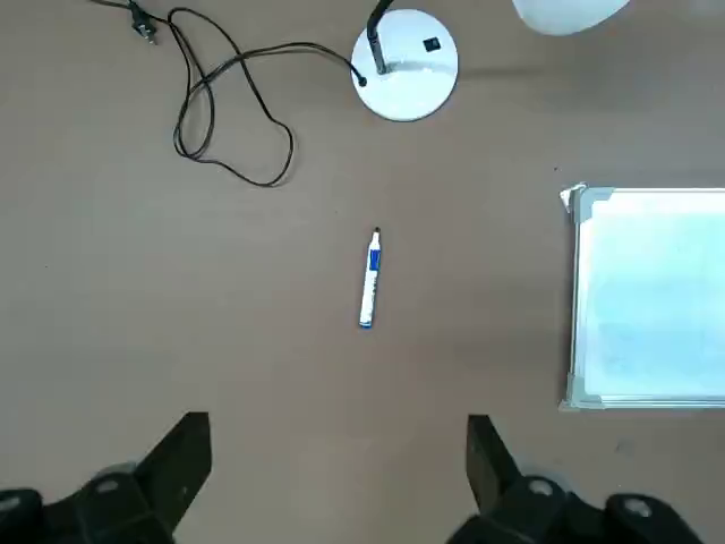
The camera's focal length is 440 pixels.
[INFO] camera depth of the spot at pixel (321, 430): 0.62 m
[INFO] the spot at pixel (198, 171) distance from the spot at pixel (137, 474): 0.56 m
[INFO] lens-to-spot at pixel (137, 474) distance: 0.11 m
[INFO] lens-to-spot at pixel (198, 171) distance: 0.60 m
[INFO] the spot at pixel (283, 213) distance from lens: 0.60 m
